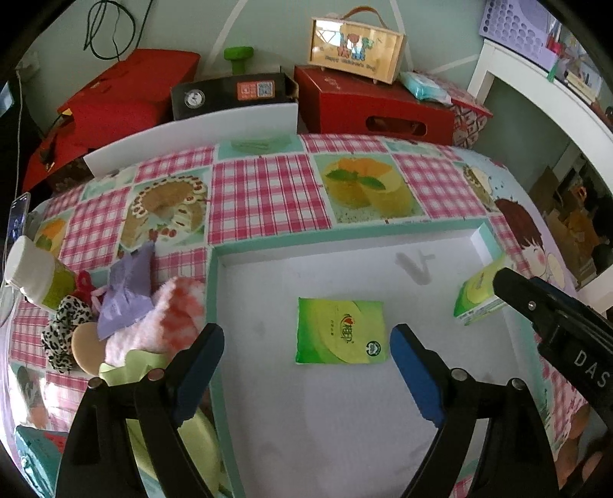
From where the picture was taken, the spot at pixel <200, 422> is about 4 in away.
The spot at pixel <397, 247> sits 9 in from the camera.
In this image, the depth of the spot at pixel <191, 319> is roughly 6 in.
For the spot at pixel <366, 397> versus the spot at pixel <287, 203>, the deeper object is the spot at pixel <287, 203>.
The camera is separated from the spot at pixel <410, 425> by 6 in.
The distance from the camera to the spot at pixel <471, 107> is 15 in.
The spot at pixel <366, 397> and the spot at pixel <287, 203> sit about 8 in from each other.
